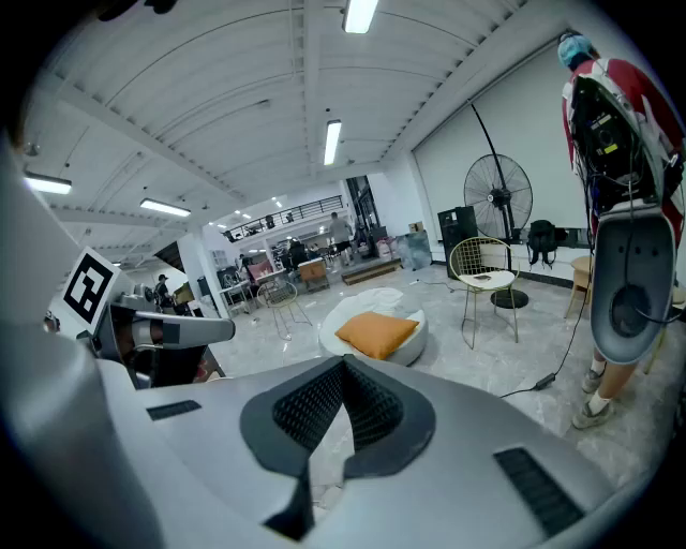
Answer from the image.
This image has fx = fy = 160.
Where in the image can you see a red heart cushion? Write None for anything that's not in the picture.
None
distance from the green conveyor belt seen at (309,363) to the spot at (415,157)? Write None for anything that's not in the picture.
None
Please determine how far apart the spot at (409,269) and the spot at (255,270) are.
12.5 feet or so.
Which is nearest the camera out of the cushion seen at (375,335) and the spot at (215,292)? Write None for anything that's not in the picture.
The cushion seen at (375,335) is nearer.
